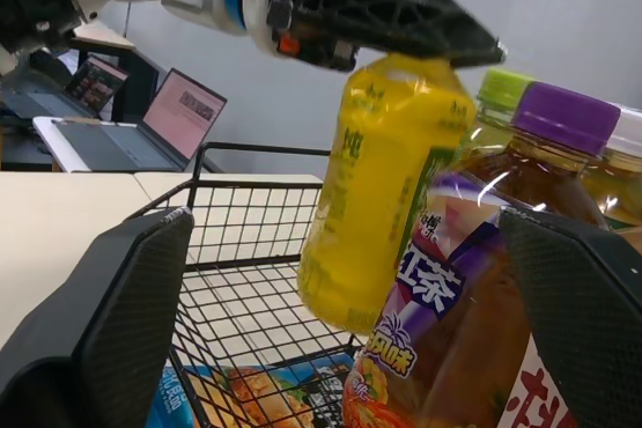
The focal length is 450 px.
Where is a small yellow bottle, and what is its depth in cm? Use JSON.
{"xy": [407, 110], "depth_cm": 18.7}
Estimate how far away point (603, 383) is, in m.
0.07
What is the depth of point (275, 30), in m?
0.23
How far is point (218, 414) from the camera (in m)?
0.25
